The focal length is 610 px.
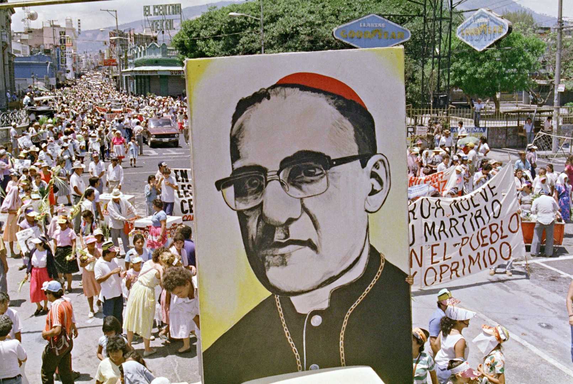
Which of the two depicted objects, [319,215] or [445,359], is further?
[445,359]

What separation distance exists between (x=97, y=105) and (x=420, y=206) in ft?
145

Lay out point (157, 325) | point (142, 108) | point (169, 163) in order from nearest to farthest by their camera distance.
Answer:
point (157, 325), point (169, 163), point (142, 108)

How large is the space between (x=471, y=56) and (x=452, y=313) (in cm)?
4175

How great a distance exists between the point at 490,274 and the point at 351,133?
750 cm

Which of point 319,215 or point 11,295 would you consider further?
point 11,295

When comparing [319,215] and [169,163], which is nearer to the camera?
[319,215]

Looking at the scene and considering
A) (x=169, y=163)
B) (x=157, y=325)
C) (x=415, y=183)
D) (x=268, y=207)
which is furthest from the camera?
(x=169, y=163)

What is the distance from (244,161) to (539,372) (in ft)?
16.9

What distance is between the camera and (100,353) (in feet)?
21.6

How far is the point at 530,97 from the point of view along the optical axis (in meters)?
66.9

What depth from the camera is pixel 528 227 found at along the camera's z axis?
12508mm

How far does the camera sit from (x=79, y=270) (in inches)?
414

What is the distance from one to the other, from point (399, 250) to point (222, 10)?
5810 centimetres

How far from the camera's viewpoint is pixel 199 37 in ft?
198

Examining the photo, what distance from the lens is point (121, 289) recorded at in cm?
849

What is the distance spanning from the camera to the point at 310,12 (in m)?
49.2

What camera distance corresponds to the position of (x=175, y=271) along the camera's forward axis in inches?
220

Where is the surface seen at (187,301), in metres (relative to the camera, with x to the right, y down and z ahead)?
(-1.15, 1.28, 7.04)

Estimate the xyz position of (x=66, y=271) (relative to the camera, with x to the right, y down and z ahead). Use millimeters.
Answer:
(-3687, 1333, 10164)

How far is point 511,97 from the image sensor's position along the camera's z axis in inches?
3056

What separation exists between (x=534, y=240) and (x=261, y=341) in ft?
30.7

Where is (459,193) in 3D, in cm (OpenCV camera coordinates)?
(418, 4, 1461)
